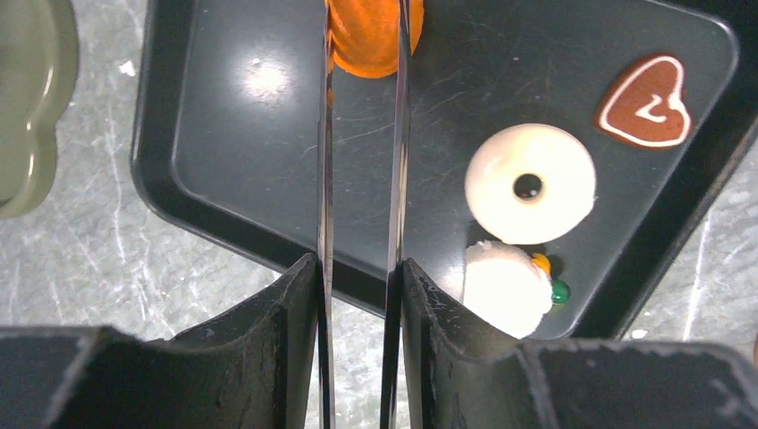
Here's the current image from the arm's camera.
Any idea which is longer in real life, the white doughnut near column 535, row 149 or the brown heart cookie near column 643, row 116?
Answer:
white doughnut
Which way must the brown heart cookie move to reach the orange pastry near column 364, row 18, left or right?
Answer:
left
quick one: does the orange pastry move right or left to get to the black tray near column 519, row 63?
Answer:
right
